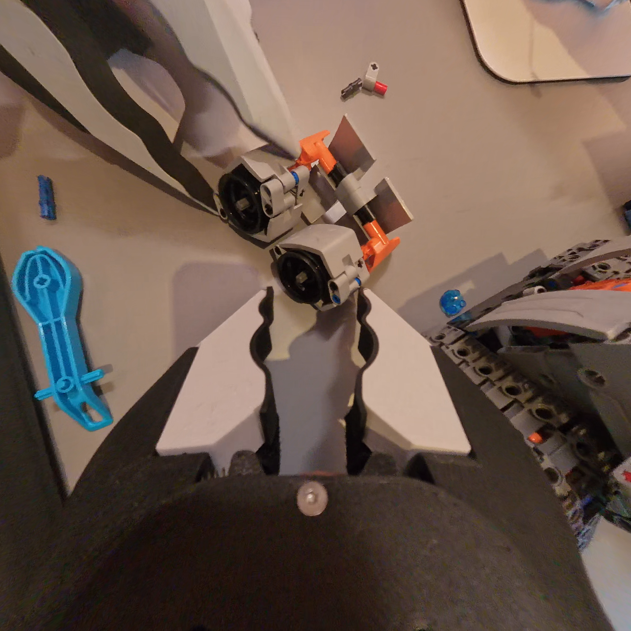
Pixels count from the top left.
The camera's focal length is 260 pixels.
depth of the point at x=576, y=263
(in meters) 0.130 m
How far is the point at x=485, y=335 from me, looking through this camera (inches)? 5.2 in
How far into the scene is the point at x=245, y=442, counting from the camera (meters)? 0.068 m
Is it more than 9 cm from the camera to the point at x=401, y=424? no
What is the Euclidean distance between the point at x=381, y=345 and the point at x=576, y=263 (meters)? 0.117 m
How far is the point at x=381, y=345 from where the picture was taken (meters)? 0.093 m
